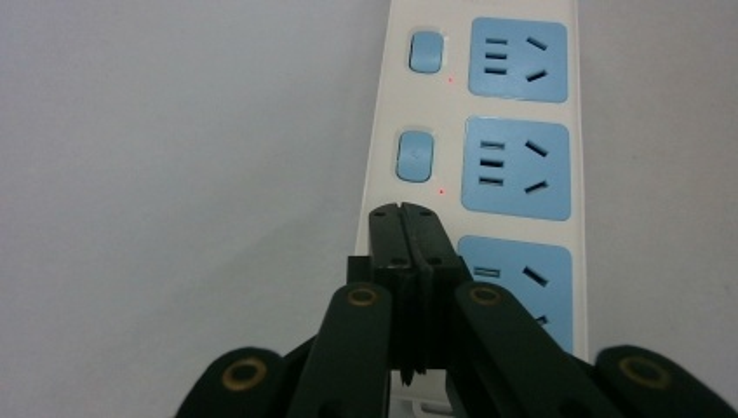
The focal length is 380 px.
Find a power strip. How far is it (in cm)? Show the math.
Position in the image: (476, 152)
Edges: (366, 178), (582, 178)
Apparent size = 582 - 366 = 216 px
Physical size ~ 7.0 cm
Depth = focal length * physical size / apparent size = 380 * 7.0 / 216 = 12.3 cm
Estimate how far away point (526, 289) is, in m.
0.11
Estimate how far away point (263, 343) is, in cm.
13.9
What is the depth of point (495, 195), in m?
0.12
